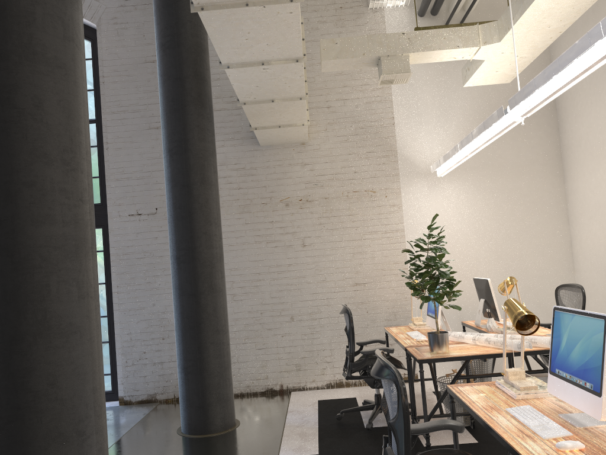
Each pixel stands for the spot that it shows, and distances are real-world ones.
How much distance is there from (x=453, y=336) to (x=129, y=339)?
3.92m

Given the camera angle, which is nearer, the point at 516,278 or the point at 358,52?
the point at 358,52

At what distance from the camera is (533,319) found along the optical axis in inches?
107

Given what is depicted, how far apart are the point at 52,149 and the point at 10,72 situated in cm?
31

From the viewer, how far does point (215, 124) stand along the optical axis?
6510mm

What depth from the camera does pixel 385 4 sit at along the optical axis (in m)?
6.48

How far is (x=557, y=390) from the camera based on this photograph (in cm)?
244

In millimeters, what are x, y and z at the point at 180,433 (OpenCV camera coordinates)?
(-1172, 1885, 5007)

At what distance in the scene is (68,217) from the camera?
6.73 feet

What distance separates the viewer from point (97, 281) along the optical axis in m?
2.23

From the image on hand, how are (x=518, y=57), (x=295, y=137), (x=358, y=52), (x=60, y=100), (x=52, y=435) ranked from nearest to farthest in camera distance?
1. (x=52, y=435)
2. (x=60, y=100)
3. (x=358, y=52)
4. (x=518, y=57)
5. (x=295, y=137)

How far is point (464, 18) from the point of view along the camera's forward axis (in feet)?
20.8

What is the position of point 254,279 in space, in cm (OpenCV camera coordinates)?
(-59, 54, 639)

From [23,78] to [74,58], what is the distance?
0.83ft

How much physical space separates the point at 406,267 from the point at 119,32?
4627mm

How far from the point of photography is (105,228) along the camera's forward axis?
673cm

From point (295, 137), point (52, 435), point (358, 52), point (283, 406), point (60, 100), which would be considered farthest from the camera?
point (295, 137)

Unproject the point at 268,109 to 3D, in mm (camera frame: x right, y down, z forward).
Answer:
(-329, -1198, 4981)

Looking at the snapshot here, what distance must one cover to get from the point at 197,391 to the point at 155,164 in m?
2.95

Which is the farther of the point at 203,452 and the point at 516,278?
the point at 516,278

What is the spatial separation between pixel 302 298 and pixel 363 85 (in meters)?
2.73

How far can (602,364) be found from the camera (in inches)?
81.9

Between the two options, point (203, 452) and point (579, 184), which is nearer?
point (203, 452)
